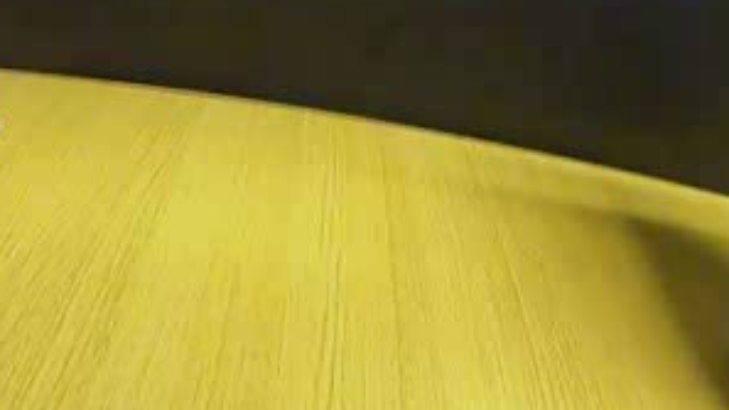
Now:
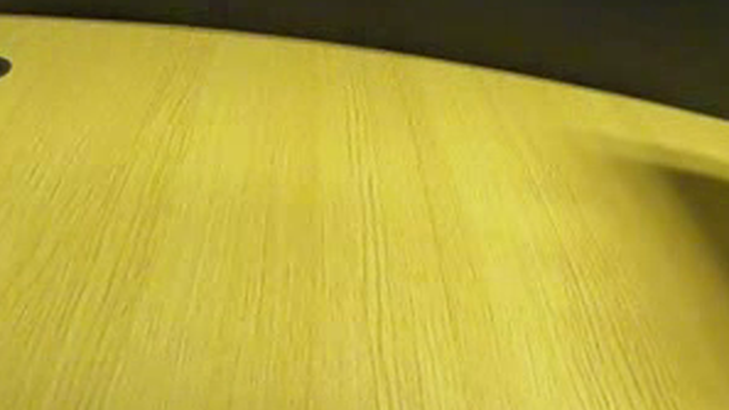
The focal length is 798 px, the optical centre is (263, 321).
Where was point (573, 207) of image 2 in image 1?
[542, 281]
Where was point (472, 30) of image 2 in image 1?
[457, 97]
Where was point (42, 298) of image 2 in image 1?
[8, 358]
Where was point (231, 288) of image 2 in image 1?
[191, 356]
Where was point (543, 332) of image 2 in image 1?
[496, 408]
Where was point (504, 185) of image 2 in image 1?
[474, 256]
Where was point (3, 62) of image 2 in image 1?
out of view
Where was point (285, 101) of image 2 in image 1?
[266, 166]
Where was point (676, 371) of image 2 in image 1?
out of view
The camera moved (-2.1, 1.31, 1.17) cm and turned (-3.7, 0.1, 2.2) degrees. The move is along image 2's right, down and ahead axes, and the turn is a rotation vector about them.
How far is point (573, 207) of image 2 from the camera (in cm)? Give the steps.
Match in image 1: (542, 281)
Lens distortion: too large to triangulate
Depth by eye ≈ 48.0 cm
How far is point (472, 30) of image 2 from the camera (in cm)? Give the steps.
Match in image 1: (457, 97)
Lens distortion: too large to triangulate
Depth by eye ≈ 59.7 cm
